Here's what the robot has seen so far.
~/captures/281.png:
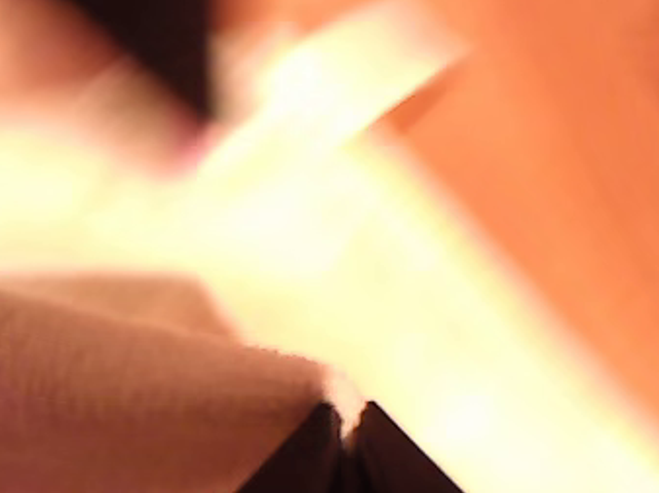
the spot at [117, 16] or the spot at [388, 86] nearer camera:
the spot at [117, 16]
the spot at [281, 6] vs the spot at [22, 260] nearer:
the spot at [22, 260]
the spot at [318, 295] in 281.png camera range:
0.235 m
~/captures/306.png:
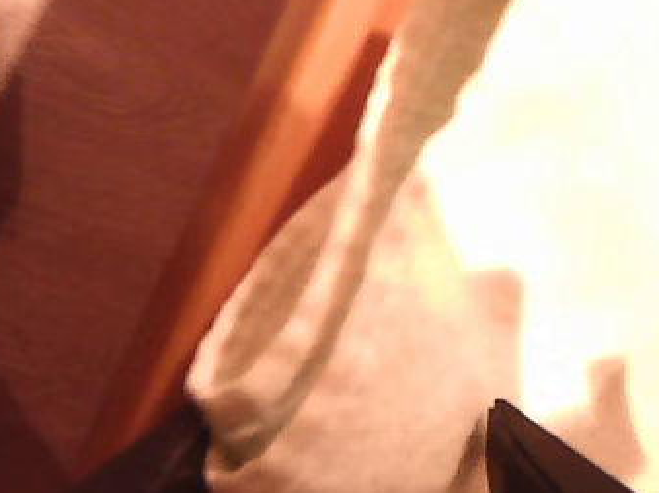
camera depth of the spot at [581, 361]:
0.154 m
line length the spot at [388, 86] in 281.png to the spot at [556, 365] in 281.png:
0.092 m
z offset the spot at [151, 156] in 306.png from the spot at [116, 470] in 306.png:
0.762 m
